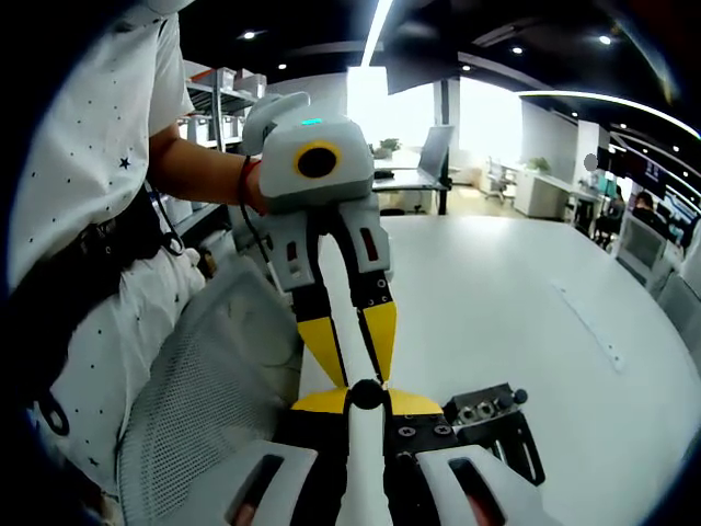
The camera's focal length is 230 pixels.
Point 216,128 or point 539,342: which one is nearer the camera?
point 539,342

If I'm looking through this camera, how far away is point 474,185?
approximately 163.9 inches

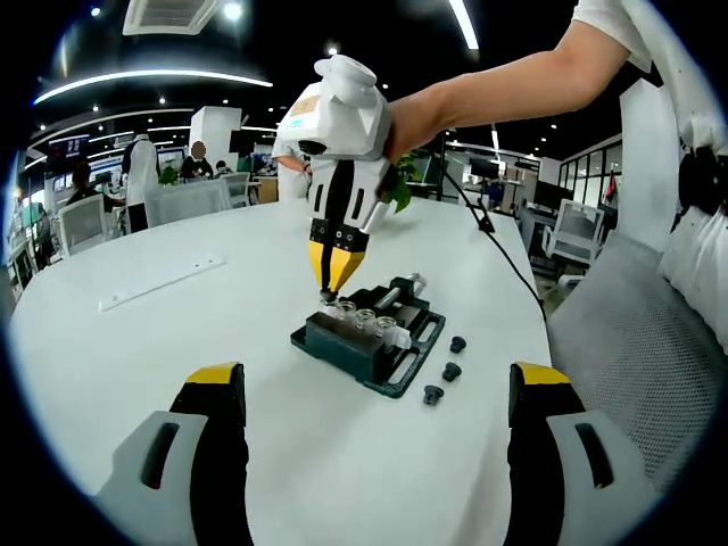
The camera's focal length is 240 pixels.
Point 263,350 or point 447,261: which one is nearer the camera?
point 263,350

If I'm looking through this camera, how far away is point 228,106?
approximately 168.0 inches

